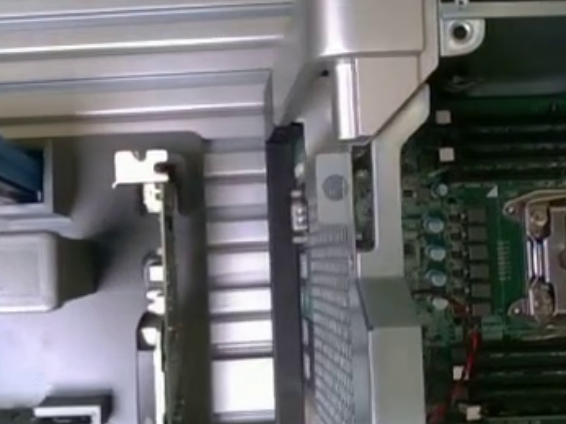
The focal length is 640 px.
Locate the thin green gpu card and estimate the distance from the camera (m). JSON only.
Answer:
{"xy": [159, 364], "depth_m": 0.278}

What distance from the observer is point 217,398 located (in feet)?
1.193

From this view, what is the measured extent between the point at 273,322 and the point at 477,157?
0.145 m

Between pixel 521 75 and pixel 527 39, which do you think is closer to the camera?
pixel 527 39

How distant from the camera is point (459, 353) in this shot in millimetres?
346

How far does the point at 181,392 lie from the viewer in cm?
32.3

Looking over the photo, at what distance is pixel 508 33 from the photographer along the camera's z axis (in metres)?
0.241

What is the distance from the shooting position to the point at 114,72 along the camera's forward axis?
371mm

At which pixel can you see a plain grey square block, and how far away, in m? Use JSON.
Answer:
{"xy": [26, 269], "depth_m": 0.215}

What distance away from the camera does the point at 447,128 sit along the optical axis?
361 millimetres

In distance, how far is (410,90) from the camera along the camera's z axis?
8.50 inches

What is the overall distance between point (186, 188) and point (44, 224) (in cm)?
8.4

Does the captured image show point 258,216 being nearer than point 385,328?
No

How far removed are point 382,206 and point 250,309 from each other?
163mm

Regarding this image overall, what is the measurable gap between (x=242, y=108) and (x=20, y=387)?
0.668 ft

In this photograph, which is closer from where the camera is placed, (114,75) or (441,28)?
(441,28)

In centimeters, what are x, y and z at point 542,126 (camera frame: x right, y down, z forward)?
(14.3, -4.7, 37.6)

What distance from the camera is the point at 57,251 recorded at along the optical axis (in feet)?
0.725

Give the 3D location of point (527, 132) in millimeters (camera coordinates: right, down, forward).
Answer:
(134, -44, 375)
